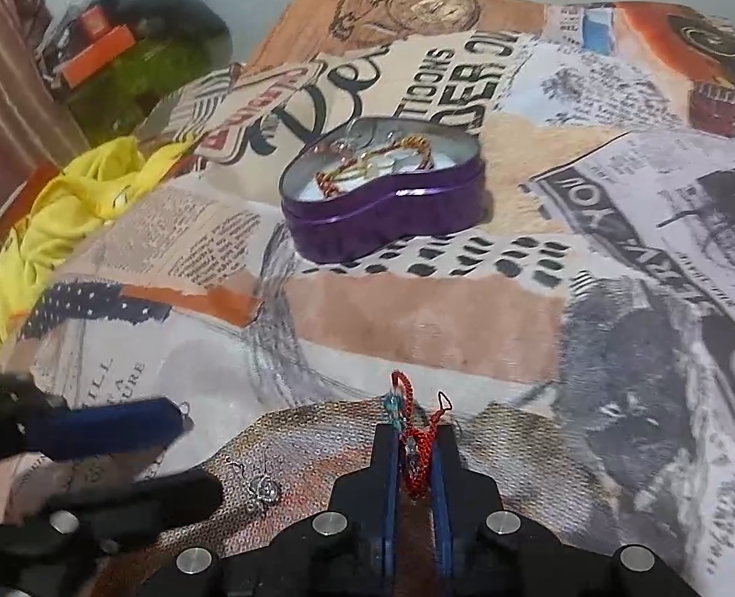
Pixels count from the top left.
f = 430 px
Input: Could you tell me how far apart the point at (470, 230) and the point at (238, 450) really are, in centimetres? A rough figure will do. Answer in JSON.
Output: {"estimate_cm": 14}
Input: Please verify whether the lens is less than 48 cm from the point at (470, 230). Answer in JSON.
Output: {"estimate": true}
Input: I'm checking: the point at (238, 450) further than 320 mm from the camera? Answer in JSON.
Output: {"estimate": false}
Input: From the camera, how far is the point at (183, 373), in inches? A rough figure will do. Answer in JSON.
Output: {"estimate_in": 6}
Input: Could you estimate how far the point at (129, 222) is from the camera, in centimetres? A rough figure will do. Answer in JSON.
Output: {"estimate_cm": 23}
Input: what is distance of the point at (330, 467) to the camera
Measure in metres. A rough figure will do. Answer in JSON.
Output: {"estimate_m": 0.13}
